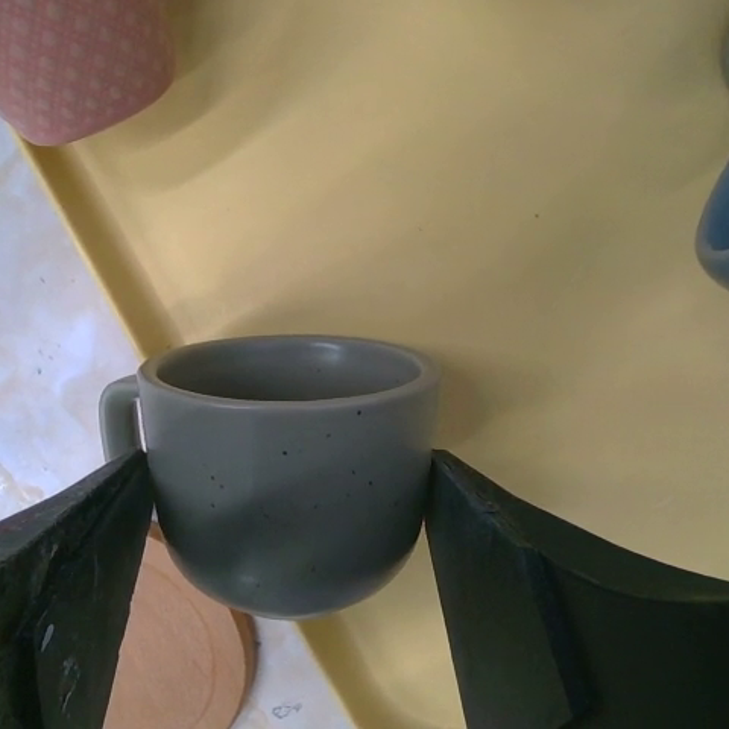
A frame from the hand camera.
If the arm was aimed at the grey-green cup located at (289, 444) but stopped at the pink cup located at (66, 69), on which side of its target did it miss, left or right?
Left
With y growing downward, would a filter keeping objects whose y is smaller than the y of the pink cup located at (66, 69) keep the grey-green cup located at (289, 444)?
No
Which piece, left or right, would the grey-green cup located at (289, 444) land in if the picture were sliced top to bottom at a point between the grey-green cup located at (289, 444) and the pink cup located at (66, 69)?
Right
